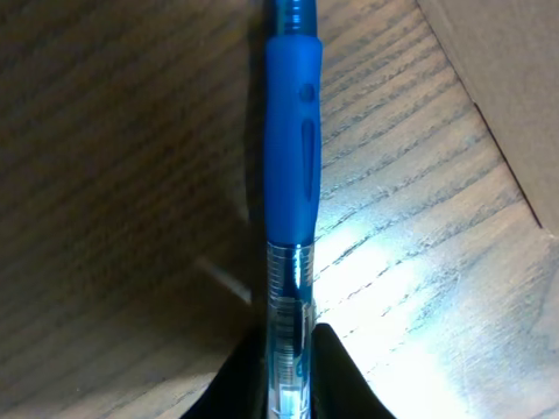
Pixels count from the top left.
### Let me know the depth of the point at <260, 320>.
Along the camera's viewing axis, the point at <260, 320> is 0.094m out.

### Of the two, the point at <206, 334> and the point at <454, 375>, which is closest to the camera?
Measured from the camera, the closer of the point at <206, 334> and the point at <454, 375> is the point at <206, 334>.

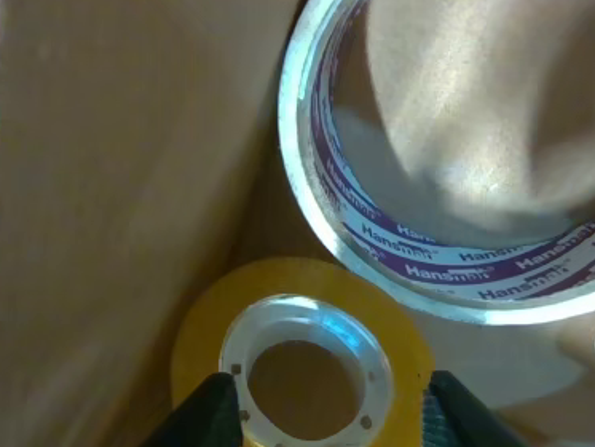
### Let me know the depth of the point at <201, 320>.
Along the camera's viewing axis, the point at <201, 320> is 0.117m out.

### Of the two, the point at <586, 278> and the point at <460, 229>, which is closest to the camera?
Measured from the camera, the closer of the point at <586, 278> and the point at <460, 229> is the point at <586, 278>.

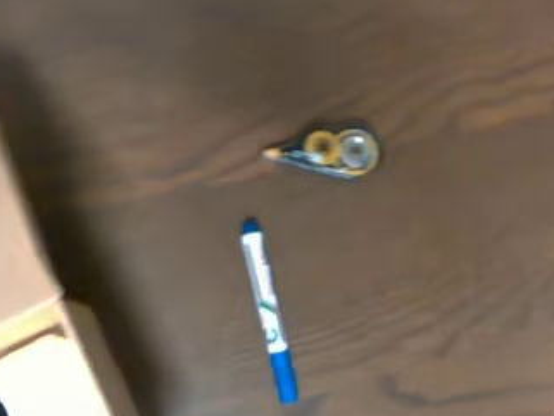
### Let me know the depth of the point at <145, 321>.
Along the camera's viewing axis, the point at <145, 321> is 0.424m out.

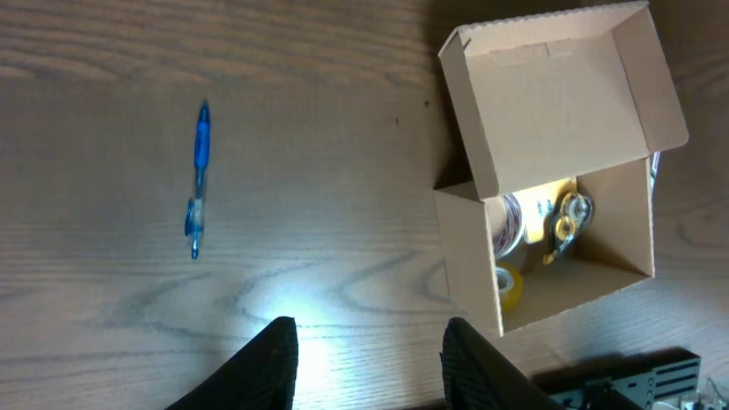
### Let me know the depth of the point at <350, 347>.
Along the camera's viewing axis, the point at <350, 347> is 0.416m out.

